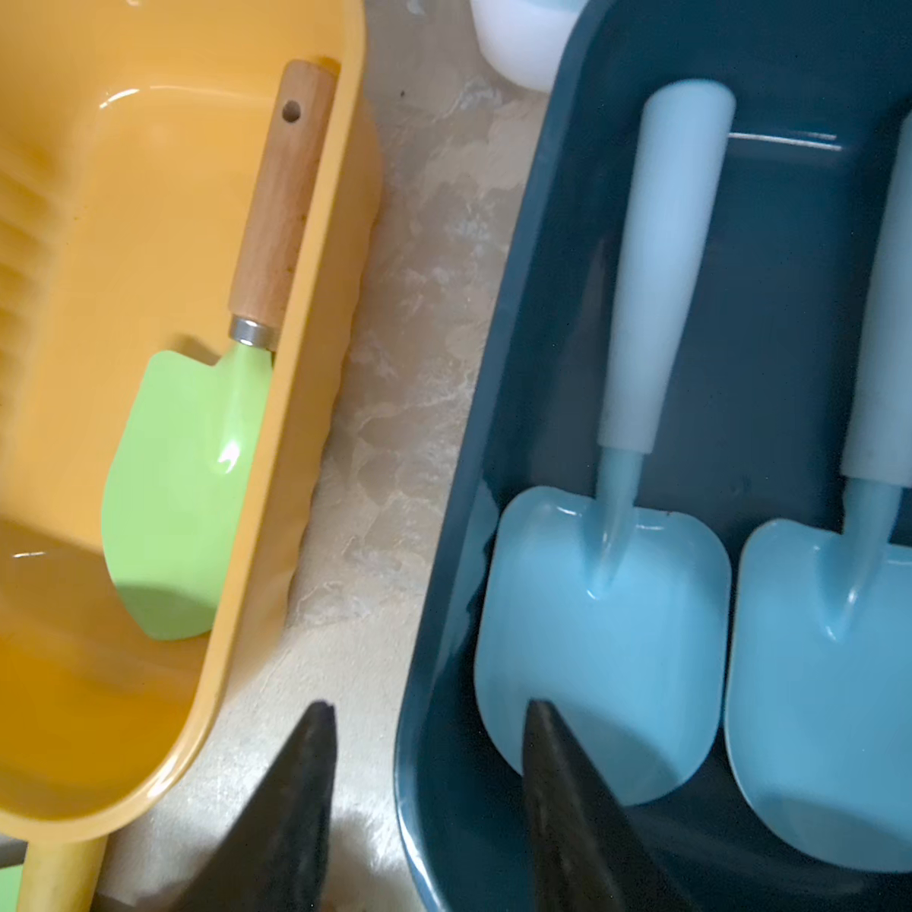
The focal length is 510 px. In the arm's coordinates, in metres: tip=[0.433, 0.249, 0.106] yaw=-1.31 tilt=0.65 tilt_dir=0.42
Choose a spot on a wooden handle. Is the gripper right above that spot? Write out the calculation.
Wooden handle: at (307, 87)
Going straight down, the gripper lands at: (442, 709)
Offset right in the image ≈ -0.047 m
Offset up in the image ≈ 0.172 m
Image right, in the arm's axes = (cos(yaw), sin(yaw)) = (cos(-1.31), sin(-1.31)) = (0.258, -0.966)
Image up, in the arm's axes = (-sin(yaw), cos(yaw)) = (0.966, 0.258)
Move = offset right × image right + offset up × image up = -0.047 × (0.258, -0.966) + 0.172 × (0.966, 0.258) = (0.154, 0.090) m
New position = tip + move = (0.433, 0.249) + (0.154, 0.090) = (0.587, 0.339) m
Length of the move = √(0.154² + 0.090²) = 0.178 m
Lined up (within 0.02 m)? 0.178 ≥ 0.02, so no
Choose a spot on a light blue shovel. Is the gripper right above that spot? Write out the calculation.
Light blue shovel: at (869, 698)
Going straight down, the gripper lands at: (442, 709)
Offset right in the image ≈ 0.115 m
Offset up in the image ≈ -0.003 m
Image right, in the arm's axes = (cos(yaw), sin(yaw)) = (cos(-1.31), sin(-1.31)) = (0.258, -0.966)
Image up, in the arm's axes = (-sin(yaw), cos(yaw)) = (0.966, 0.258)
Move = offset right × image right + offset up × image up = 0.115 × (0.258, -0.966) + (-0.003) × (0.966, 0.258) = (0.027, -0.112) m
New position = tip + move = (0.433, 0.249) + (0.027, -0.112) = (0.460, 0.137) m
Length of the move = √(0.027² + (-0.112)²) = 0.115 m
Lined up (within 0.02 m)? 0.115 ≥ 0.02, so no
